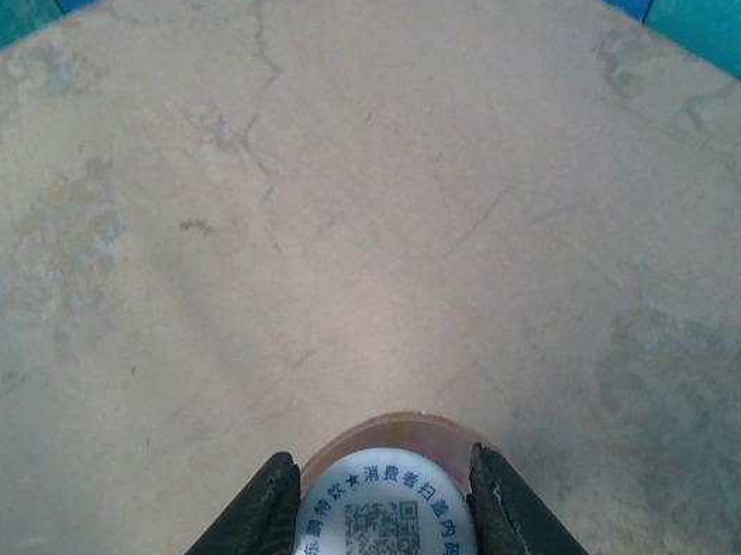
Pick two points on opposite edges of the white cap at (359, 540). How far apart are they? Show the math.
Physical size: about 2.6 cm
Edges: (296, 540), (475, 540)
Apparent size = 475 - 296 = 179 px
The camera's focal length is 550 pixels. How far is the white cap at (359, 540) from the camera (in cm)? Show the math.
Depth = focal length * physical size / apparent size = 550 * 2.6 / 179 = 8.0 cm
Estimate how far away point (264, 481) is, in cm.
7.9
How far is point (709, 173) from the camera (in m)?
0.33
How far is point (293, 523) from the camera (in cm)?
8.7
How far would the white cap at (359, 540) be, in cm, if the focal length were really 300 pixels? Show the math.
Depth = focal length * physical size / apparent size = 300 * 2.6 / 179 = 4.4 cm
